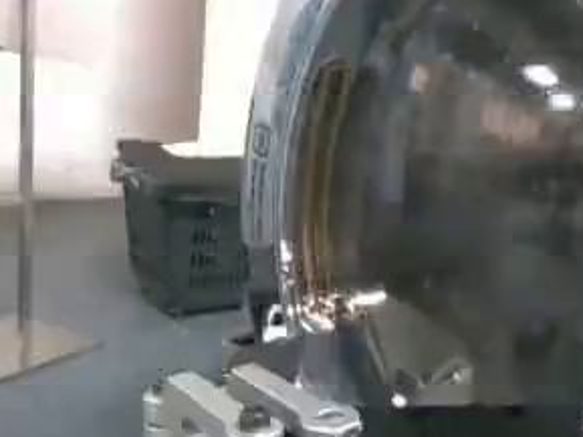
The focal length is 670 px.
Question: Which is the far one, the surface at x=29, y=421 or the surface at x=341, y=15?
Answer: The surface at x=29, y=421.

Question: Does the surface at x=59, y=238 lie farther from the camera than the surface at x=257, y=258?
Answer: Yes.

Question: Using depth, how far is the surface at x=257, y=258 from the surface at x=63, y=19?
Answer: 1.28 meters.

